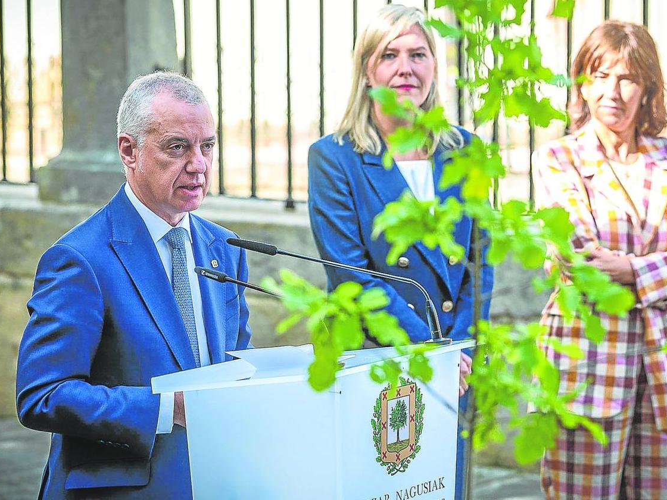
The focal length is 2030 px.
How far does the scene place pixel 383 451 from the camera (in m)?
3.69

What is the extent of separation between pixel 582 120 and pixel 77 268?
11.1ft

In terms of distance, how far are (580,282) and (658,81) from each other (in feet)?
14.3

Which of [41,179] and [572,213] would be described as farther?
[41,179]

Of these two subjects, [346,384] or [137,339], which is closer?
[346,384]

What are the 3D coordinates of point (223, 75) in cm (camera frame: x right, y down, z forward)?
(-62, -98, 1135)

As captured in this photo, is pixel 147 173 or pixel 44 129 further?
pixel 44 129

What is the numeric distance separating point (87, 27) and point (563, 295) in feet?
28.0

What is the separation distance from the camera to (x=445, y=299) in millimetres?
6580

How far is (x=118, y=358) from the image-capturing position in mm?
4368

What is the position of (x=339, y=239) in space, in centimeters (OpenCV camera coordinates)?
(2, -3, 646)

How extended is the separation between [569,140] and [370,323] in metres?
4.51

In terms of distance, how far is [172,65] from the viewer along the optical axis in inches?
445

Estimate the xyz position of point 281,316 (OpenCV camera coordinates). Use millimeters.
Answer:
(-266, 345, 10469)

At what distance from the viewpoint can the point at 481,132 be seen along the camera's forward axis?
924cm

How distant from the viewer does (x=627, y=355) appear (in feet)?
22.2

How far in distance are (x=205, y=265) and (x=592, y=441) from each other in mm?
2425

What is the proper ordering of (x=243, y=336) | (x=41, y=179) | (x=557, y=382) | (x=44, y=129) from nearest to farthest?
(x=557, y=382) → (x=243, y=336) → (x=41, y=179) → (x=44, y=129)

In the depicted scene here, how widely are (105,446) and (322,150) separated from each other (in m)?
2.56

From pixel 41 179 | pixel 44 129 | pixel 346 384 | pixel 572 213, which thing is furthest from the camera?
pixel 44 129

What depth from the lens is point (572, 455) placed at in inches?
270

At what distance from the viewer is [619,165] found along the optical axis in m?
7.03

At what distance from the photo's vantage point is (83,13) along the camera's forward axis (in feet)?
36.5
